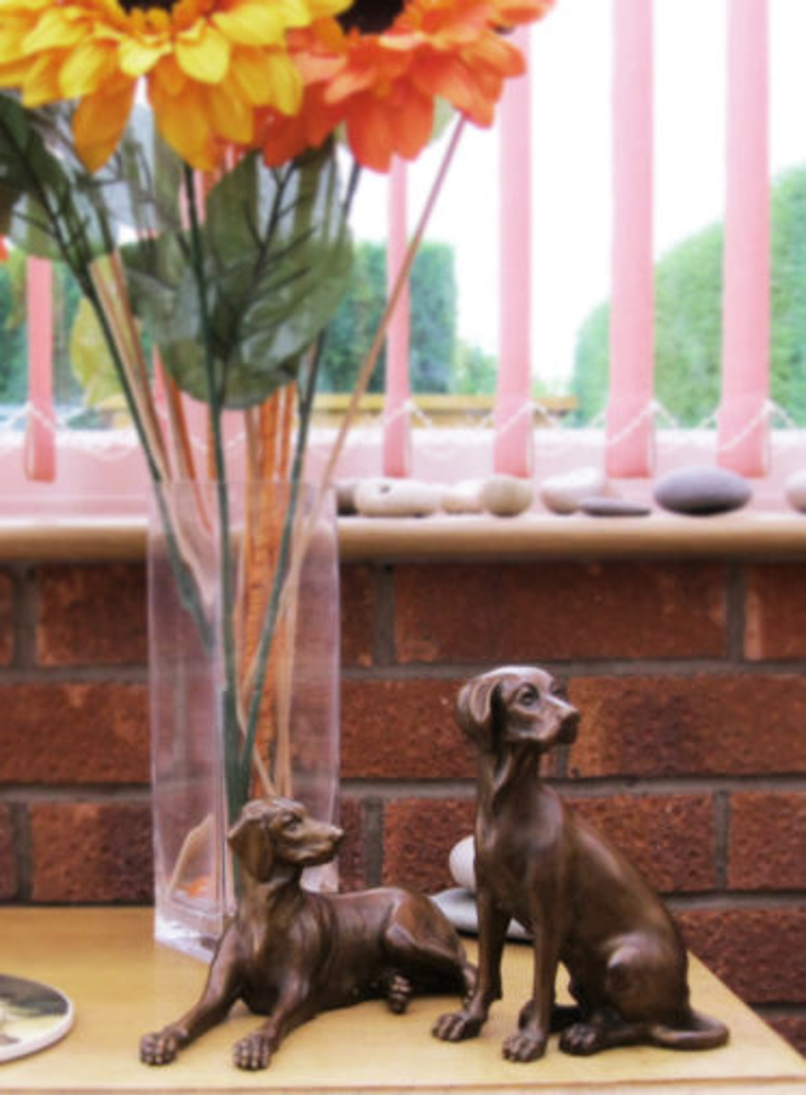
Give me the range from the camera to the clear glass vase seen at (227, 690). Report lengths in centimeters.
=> About 110 cm.
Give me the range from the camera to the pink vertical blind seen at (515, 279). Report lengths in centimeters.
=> About 138 cm.
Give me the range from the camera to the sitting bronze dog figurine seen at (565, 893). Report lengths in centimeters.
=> About 101 cm.
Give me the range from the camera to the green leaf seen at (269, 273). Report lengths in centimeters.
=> About 110 cm.
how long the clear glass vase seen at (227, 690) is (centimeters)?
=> It's 26 cm long.
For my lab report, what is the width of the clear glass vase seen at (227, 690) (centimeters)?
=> About 10 cm, judging by the image.
